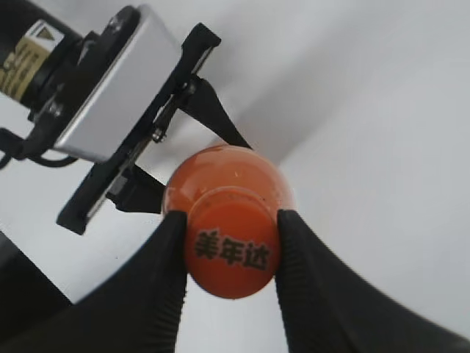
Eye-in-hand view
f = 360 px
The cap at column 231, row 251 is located 1.9 centimetres from the end effector's fingertips.
